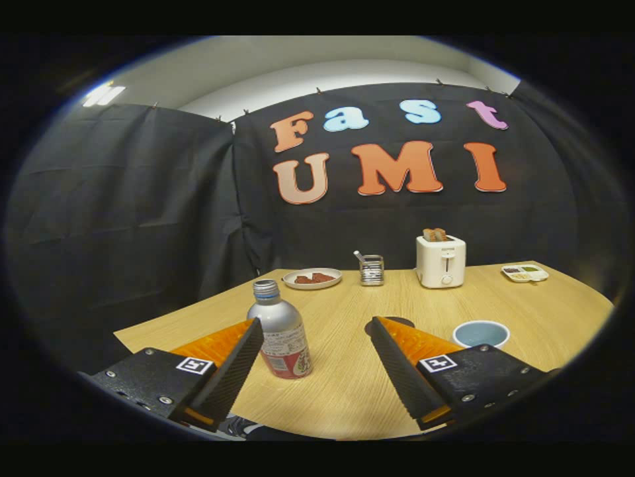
- deeper object, the tabletop near (344,391) vs the point at (473,319): The point at (473,319).
- deeper object, the point at (434,179) vs the point at (308,398): The point at (434,179).
- deeper object, the point at (220,142) vs the point at (446,195): The point at (220,142).
- depth of the point at (195,118): 36.7 inches.
